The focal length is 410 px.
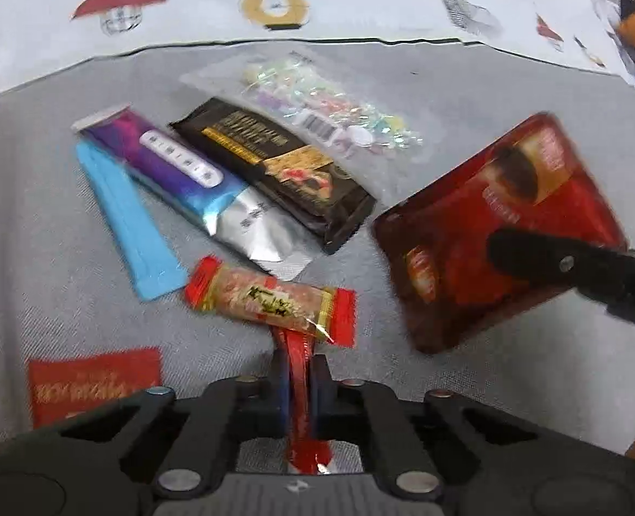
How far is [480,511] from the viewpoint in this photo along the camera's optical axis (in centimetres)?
5.0

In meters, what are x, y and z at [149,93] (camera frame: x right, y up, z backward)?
(-0.106, 0.105, -0.227)

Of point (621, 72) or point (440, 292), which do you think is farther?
point (621, 72)

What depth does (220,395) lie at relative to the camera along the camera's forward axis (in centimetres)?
9.2

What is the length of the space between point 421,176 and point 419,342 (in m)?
0.112

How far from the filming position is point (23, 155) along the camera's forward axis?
0.598ft

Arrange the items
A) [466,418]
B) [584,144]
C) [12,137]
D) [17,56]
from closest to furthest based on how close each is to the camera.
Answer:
[466,418] → [12,137] → [17,56] → [584,144]

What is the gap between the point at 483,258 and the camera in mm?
161

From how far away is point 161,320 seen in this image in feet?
0.517

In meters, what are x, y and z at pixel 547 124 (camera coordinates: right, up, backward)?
(0.098, 0.057, -0.146)

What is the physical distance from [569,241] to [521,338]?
9.4 centimetres

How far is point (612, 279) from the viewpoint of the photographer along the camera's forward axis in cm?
10.4

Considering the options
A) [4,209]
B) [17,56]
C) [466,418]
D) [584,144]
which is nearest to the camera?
[466,418]

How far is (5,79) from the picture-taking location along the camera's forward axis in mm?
211

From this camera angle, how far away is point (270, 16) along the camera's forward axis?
30.4cm

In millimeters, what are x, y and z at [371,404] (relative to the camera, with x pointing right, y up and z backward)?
(13, -34, -90)

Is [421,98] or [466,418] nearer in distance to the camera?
[466,418]

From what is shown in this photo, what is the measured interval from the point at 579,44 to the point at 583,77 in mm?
153

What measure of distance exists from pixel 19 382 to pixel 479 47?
1.639 feet

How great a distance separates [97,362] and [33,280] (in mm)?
51

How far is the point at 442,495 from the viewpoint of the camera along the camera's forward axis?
0.181 ft

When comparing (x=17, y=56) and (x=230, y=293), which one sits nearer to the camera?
(x=230, y=293)

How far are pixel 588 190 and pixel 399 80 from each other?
0.214 metres
